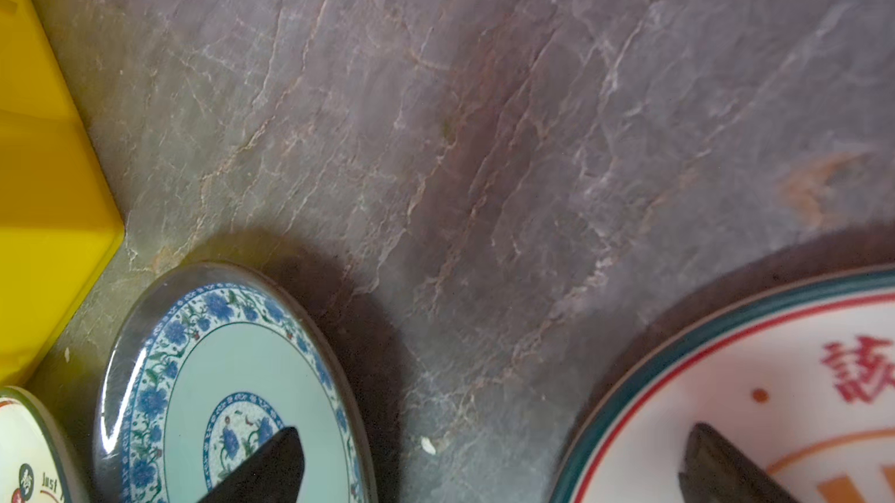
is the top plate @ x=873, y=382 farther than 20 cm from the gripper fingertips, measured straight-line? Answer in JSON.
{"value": false}

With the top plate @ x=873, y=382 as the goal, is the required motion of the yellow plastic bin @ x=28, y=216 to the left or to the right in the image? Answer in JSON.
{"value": "right"}

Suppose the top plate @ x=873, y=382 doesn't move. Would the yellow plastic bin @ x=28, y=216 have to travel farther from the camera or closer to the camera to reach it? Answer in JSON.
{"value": "closer"}

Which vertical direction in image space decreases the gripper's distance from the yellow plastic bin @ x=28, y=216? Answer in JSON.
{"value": "up"}

